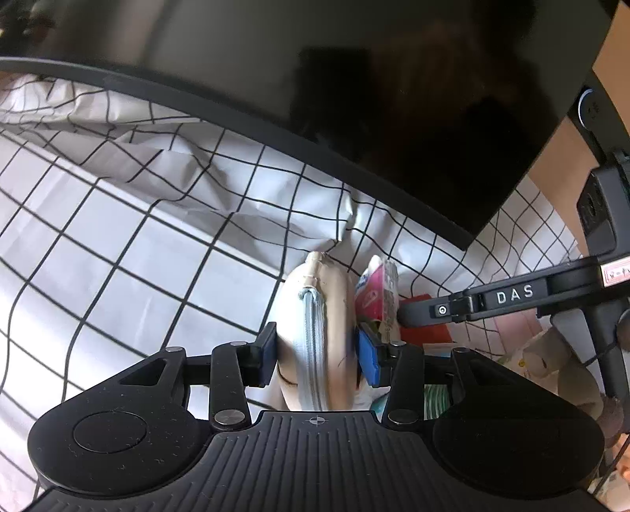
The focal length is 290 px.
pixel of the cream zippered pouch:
column 315, row 326
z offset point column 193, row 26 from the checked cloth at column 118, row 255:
1 inch
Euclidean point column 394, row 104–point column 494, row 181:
4 inches
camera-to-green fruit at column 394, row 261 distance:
Green fruit not visible
